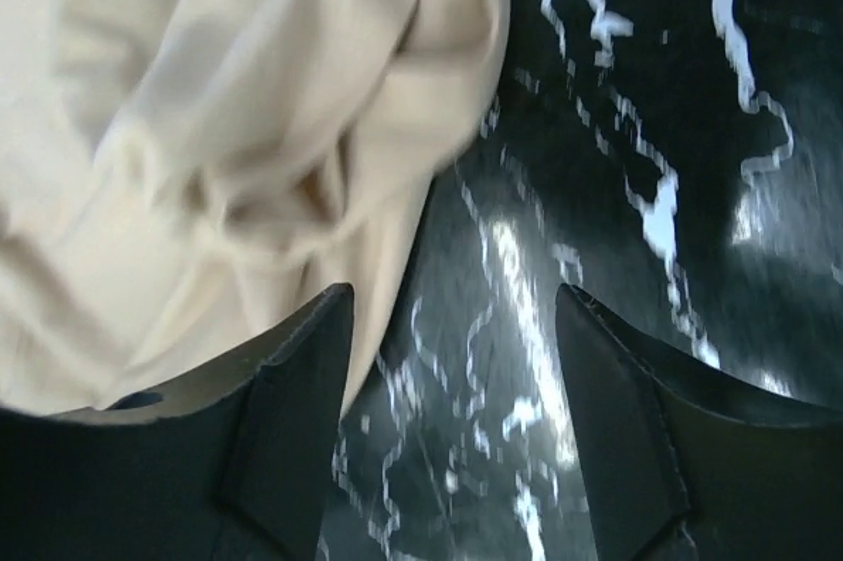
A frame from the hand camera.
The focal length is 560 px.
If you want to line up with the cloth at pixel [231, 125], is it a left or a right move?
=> Left
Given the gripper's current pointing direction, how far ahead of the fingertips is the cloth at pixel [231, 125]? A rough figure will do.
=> 0.06m
